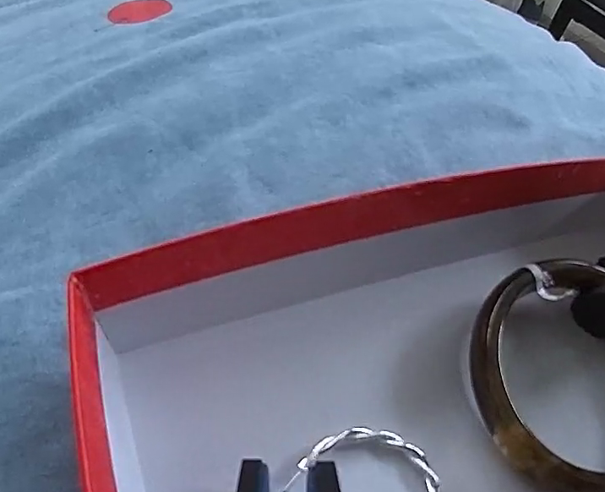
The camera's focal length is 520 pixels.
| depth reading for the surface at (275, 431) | 4.8 in |
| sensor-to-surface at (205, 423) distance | 4.9 in |
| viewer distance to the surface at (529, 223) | 6.5 in |
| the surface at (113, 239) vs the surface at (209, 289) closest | the surface at (209, 289) |
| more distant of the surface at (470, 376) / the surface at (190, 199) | the surface at (190, 199) |
